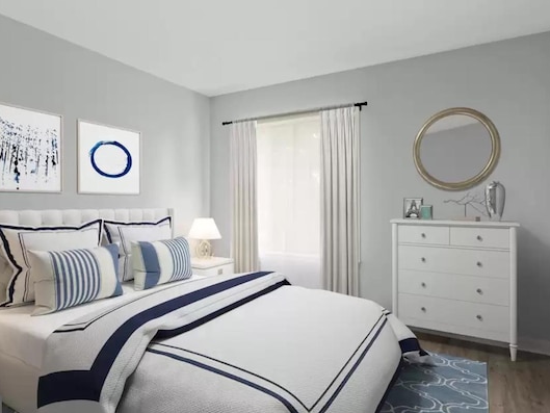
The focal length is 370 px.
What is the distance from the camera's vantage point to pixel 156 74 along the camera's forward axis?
3876 mm

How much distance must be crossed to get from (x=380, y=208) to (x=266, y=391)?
271cm

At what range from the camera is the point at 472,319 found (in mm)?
2955

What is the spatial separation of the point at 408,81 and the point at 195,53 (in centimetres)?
200

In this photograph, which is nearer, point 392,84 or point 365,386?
point 365,386

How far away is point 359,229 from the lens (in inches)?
149

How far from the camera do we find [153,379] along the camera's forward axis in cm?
148

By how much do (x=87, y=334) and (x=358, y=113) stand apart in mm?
3078

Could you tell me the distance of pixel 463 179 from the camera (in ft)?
10.9

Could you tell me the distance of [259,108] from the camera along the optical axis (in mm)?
4377

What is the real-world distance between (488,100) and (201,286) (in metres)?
2.83

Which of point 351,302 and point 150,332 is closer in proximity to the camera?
point 150,332

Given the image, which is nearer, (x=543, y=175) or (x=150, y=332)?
(x=150, y=332)

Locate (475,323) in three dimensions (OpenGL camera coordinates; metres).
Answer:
(1.55, -0.90, -2.95)

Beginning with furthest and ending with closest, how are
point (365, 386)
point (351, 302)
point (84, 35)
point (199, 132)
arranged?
point (199, 132) > point (84, 35) > point (351, 302) > point (365, 386)

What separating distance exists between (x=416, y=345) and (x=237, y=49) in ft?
8.98

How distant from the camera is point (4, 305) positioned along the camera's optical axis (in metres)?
2.41

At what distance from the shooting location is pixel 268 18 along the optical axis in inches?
109

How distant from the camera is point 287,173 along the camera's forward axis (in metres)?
4.31

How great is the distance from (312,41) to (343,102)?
89 cm

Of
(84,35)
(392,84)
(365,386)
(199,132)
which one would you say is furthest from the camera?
(199,132)

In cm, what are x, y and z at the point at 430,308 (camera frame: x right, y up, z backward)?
(127, -83, -310)

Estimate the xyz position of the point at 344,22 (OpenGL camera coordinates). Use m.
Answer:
(0.53, 1.39, -2.84)
